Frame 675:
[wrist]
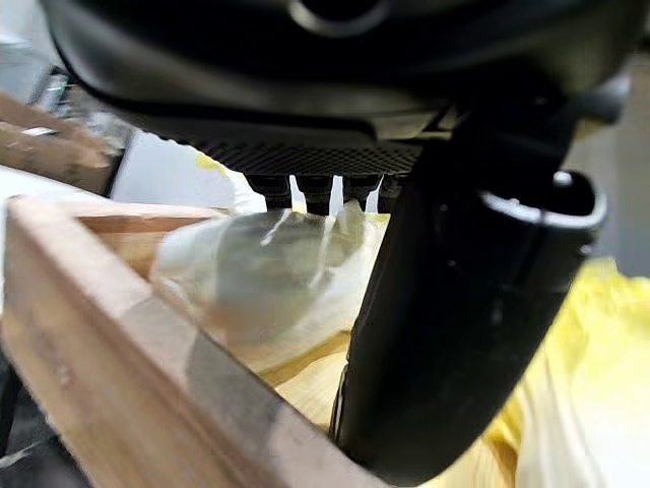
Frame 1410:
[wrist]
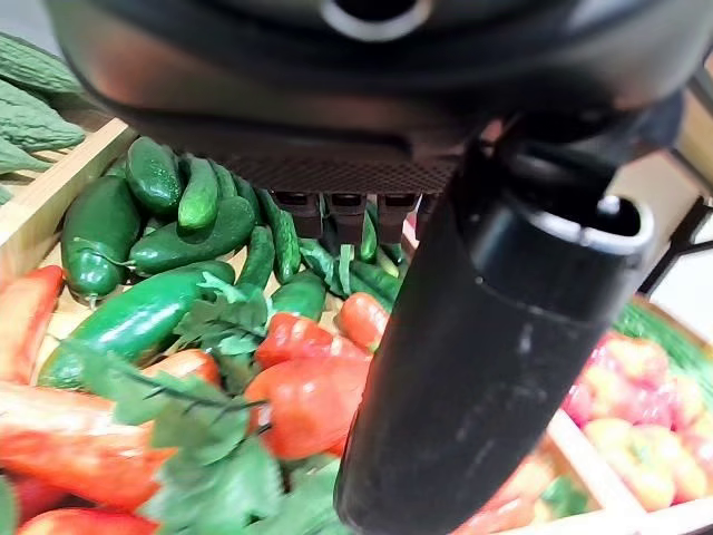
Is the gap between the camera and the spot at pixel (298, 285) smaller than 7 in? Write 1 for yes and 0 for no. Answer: 0
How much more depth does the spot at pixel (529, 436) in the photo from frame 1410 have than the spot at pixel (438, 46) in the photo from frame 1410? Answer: 0.8 in
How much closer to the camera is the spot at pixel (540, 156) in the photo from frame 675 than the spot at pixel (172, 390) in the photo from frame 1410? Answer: 2.8 in
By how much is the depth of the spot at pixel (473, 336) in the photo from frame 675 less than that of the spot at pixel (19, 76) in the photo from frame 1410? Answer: 11.9 in
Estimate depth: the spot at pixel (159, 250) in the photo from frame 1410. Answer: 10.6 in
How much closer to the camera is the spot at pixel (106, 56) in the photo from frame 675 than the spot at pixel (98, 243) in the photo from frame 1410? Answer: 8.1 in
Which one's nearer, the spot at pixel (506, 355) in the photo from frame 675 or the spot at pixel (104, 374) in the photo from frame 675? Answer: the spot at pixel (506, 355) in the photo from frame 675
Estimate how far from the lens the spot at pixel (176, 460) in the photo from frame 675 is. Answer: 2.7 in
